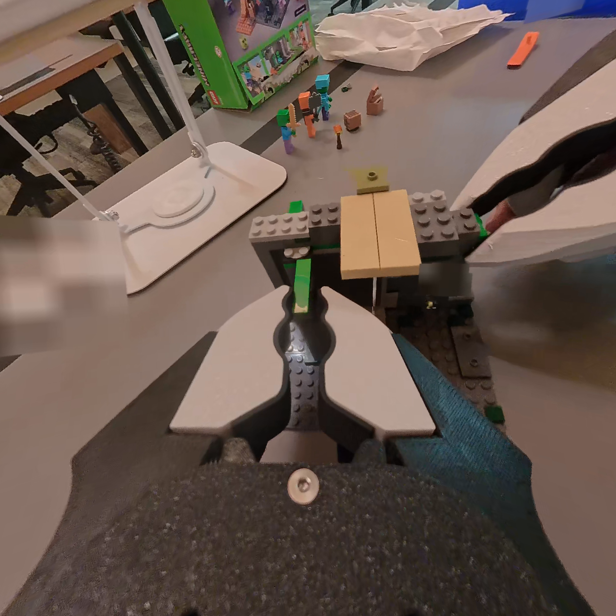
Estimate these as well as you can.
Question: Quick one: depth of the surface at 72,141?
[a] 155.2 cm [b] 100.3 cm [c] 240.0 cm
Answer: [c] 240.0 cm

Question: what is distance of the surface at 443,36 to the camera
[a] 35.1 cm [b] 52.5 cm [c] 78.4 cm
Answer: [a] 35.1 cm

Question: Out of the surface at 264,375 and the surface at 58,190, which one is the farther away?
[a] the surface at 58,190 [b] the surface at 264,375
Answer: [a] the surface at 58,190

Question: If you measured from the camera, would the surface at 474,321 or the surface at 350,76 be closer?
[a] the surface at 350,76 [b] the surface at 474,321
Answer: [b] the surface at 474,321

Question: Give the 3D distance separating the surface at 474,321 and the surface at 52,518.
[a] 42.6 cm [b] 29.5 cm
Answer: [b] 29.5 cm

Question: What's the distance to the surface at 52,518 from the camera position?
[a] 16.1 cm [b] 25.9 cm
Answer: [a] 16.1 cm

